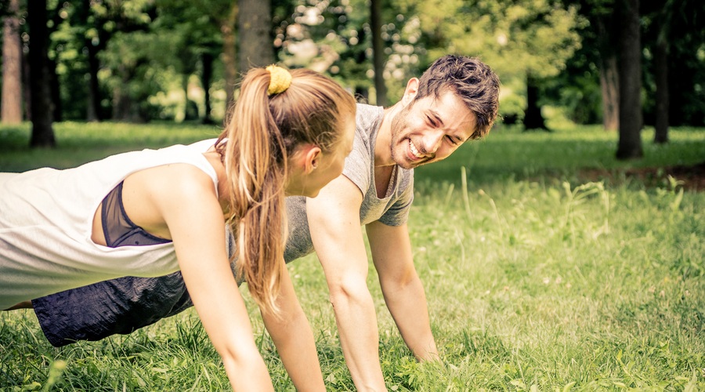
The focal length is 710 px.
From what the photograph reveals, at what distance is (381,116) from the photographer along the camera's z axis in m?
2.72

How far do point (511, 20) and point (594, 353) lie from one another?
22.6 metres

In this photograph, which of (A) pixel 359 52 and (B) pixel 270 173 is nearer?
(B) pixel 270 173

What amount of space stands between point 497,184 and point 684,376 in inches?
205

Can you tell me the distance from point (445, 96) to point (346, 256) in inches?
26.5

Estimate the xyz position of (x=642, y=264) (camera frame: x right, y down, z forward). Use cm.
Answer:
(182, 43, 449)

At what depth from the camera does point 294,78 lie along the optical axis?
6.22 ft

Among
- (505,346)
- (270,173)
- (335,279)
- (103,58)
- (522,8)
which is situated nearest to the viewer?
(270,173)

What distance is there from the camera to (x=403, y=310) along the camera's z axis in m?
3.06

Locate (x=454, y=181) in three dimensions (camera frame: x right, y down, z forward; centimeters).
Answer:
(127, -18, 888)

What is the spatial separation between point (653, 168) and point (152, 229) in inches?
358

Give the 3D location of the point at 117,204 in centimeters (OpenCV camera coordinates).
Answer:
(-63, 2, 191)

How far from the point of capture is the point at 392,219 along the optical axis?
294cm

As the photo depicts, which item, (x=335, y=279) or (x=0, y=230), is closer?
(x=0, y=230)

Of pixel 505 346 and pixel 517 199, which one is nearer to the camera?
pixel 505 346

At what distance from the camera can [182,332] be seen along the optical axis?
10.1ft

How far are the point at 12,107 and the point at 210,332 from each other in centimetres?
2692

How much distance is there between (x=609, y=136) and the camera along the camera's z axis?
1980 cm

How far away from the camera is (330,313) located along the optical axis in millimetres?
3766

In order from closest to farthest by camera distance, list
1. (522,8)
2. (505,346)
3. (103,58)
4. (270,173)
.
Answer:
(270,173) < (505,346) < (522,8) < (103,58)

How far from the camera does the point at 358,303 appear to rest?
2.45 meters

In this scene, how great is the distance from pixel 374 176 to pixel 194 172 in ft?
3.47

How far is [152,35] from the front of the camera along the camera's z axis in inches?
959
